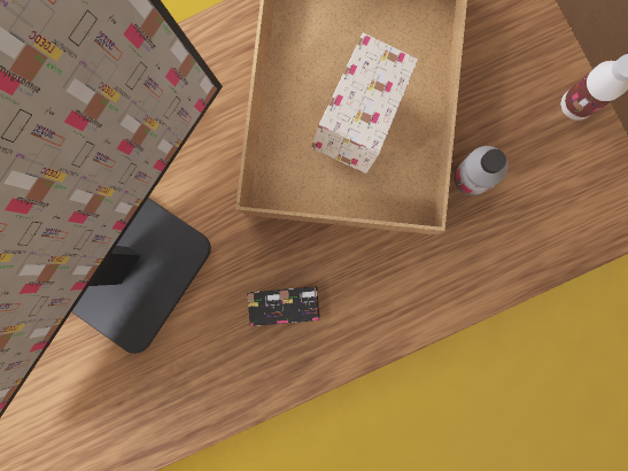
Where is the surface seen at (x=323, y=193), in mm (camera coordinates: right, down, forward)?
(15, -66, 763)

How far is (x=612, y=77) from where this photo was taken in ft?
2.034

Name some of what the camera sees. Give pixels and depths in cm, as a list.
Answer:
- box (284, 306): 73.8 cm
- monitor (66, 170): 47.5 cm
- bottle (599, 86): 63.9 cm

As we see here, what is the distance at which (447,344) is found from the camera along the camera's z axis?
144.8 centimetres

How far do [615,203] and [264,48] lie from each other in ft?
1.940

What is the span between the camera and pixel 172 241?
30.33 inches

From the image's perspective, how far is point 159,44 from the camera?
48.7cm

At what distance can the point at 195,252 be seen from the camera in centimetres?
76.6

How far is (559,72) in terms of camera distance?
2.453 feet

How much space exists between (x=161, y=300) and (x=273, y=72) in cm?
40.6

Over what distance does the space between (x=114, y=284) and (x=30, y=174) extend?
1.128ft

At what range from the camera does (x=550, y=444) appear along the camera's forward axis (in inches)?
55.16

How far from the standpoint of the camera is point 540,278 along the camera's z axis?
727 millimetres

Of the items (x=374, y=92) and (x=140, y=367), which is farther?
(x=140, y=367)

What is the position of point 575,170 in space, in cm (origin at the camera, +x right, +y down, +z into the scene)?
(40.4, -10.0, 73.5)

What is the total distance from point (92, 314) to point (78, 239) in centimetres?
25.2

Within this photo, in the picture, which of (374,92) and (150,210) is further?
(150,210)
